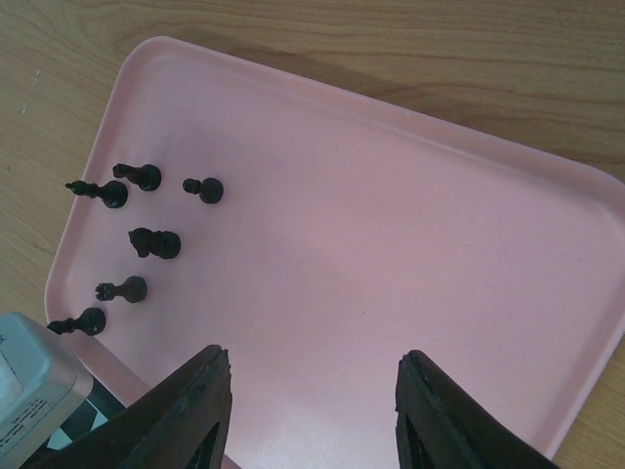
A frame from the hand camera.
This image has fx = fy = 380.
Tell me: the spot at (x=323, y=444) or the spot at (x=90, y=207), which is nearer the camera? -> spot at (x=323, y=444)
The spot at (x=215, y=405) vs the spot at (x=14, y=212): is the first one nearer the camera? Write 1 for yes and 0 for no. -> 1
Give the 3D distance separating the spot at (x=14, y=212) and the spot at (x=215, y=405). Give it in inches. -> 13.6
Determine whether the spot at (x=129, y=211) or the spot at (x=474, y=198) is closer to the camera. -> spot at (x=474, y=198)
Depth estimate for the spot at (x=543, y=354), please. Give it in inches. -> 6.1
